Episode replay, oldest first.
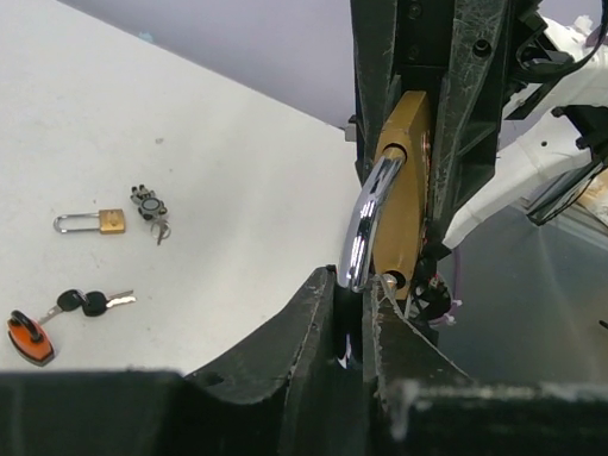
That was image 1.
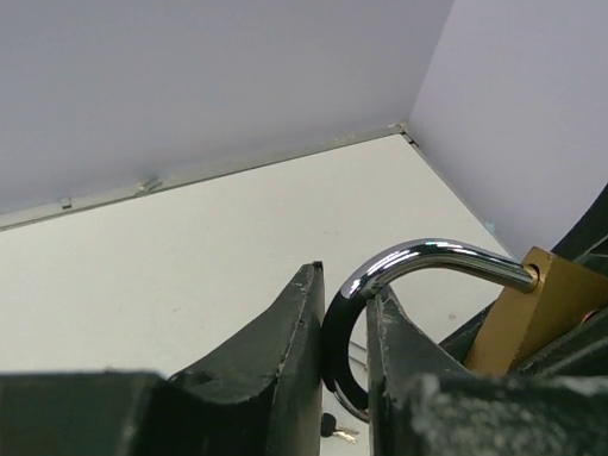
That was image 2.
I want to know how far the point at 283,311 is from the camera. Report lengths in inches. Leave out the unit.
4.3

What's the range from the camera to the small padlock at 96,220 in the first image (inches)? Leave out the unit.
25.5

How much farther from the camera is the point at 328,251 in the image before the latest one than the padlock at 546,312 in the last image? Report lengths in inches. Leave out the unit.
23.7

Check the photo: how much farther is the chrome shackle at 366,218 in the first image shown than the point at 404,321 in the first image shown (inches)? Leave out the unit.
1.7

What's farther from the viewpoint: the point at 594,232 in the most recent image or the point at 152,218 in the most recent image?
point at 152,218 in the most recent image

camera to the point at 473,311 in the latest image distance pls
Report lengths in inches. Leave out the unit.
29.0

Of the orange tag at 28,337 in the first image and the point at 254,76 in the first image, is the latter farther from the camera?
Yep.

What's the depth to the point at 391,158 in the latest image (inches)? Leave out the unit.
36.4

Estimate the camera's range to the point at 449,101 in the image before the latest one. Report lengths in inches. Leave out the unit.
7.8

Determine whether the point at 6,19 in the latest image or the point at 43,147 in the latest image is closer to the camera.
point at 6,19 in the latest image

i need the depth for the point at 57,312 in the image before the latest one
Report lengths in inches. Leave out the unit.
22.8

